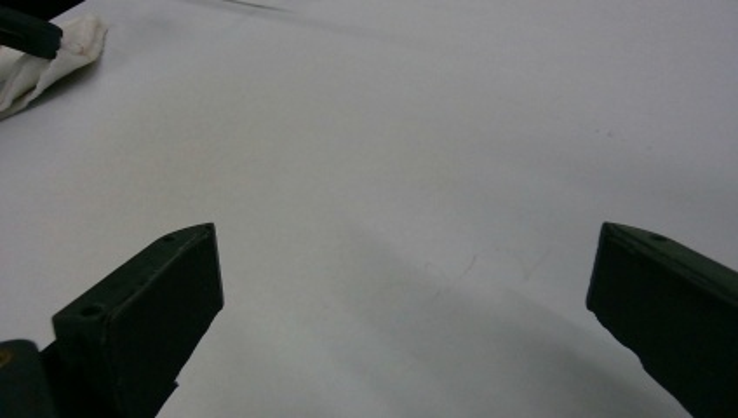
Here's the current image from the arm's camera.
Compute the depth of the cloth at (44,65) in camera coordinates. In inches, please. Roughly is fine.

about 13 inches

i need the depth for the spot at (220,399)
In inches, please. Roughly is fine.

about 5 inches

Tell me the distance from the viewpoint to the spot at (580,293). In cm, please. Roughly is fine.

about 12 centimeters

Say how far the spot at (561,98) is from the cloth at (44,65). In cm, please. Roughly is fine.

about 41 centimeters

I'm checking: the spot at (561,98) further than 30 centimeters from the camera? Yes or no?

no

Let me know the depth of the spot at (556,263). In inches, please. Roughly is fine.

about 5 inches

